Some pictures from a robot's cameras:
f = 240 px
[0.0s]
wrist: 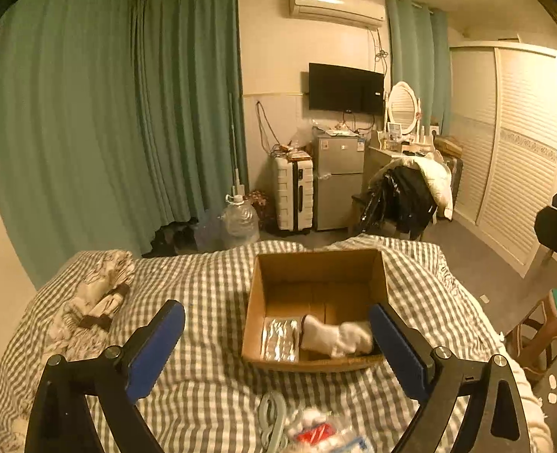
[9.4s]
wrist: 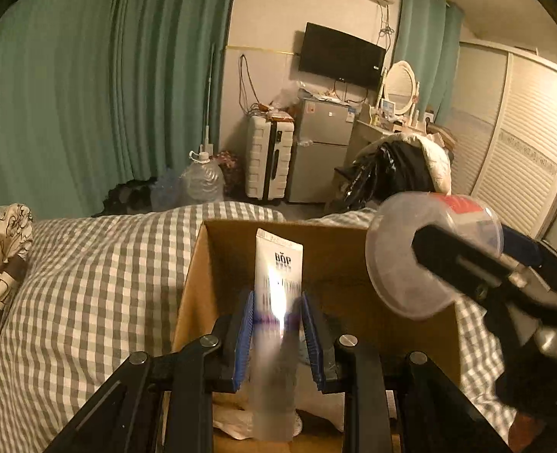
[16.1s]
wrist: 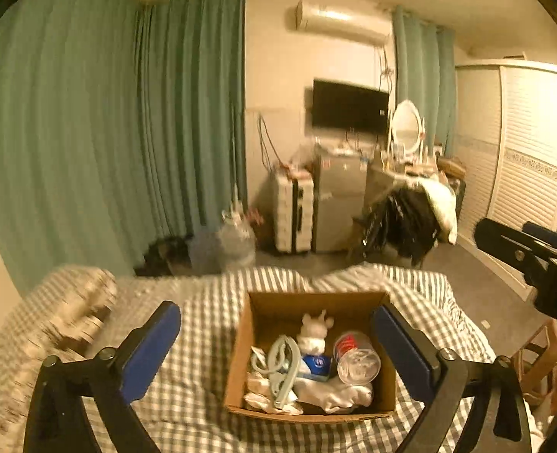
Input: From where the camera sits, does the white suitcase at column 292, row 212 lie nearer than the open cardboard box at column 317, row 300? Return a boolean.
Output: false
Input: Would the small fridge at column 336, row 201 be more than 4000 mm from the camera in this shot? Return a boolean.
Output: false
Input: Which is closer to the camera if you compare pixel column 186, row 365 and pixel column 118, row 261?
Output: pixel column 186, row 365
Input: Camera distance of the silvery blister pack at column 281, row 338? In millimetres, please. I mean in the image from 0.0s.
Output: 402
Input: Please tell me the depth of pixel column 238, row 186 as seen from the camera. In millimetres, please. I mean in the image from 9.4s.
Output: 1754
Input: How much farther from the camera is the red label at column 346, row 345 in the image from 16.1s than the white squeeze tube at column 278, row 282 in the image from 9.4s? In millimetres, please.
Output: 188
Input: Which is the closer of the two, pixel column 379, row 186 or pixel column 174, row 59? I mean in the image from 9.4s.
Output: pixel column 379, row 186
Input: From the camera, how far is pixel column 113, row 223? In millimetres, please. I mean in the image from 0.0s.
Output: 1216
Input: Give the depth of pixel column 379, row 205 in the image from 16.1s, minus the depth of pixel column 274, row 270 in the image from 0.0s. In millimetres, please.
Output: 788
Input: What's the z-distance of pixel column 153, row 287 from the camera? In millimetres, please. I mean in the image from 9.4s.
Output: 230
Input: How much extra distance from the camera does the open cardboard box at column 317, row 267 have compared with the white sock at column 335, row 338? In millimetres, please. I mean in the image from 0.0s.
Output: 83
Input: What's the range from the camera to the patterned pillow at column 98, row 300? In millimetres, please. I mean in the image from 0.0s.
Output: 403
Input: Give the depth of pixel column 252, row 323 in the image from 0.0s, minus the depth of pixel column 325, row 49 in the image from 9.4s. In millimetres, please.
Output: -1076
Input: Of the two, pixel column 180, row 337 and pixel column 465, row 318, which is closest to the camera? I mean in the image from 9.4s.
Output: pixel column 180, row 337
